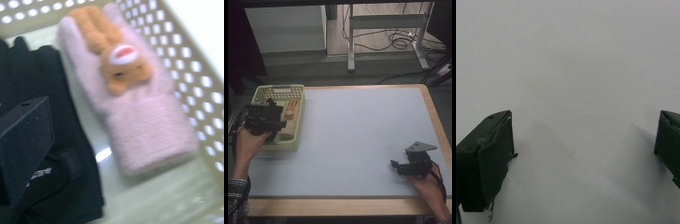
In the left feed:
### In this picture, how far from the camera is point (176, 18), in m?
0.163 meters

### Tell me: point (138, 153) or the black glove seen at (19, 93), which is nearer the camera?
point (138, 153)

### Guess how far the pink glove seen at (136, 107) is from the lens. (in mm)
172 millimeters

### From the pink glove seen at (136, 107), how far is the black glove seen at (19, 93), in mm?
109 millimeters

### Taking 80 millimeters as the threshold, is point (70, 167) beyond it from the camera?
yes

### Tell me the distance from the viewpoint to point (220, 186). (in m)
0.173 meters

